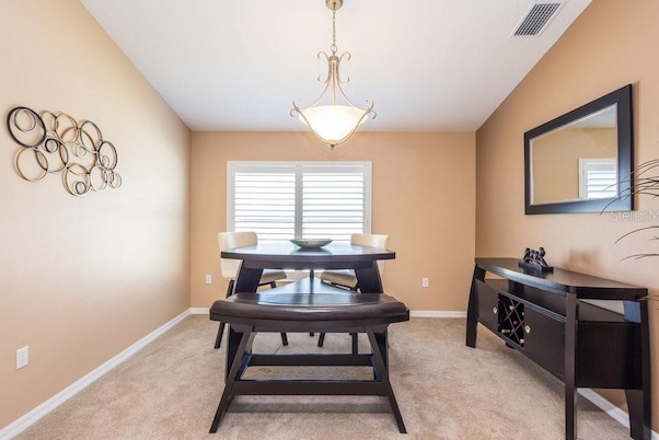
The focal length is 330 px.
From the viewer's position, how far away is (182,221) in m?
3.72

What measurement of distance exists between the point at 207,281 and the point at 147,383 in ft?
5.68

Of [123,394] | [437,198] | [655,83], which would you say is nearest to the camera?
[655,83]

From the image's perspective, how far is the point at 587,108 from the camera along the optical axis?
219cm

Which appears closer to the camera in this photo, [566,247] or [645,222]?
[645,222]

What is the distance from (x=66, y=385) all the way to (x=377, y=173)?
10.9ft

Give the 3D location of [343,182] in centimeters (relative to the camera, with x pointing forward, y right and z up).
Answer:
(395, 16, 46)

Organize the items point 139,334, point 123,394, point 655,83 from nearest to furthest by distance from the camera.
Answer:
point 655,83 → point 123,394 → point 139,334

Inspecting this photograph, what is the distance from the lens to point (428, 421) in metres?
1.88

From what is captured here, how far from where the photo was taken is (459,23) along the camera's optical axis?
2363 millimetres

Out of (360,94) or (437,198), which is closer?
(360,94)

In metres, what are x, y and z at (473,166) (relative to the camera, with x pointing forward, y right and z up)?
(3.94, 1.71, 0.64)

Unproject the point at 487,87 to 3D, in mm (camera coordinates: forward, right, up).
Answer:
(3096, 1484, 1251)

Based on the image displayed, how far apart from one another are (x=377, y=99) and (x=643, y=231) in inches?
90.9

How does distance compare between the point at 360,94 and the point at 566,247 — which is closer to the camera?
the point at 566,247

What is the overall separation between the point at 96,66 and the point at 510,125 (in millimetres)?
3521

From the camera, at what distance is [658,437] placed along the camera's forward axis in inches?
66.1

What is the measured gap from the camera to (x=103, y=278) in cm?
242

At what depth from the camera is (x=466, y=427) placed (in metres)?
1.84

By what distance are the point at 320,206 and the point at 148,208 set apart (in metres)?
1.82

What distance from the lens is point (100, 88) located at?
2.36 meters

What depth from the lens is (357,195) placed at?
12.9 feet

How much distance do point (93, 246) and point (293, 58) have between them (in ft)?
6.89
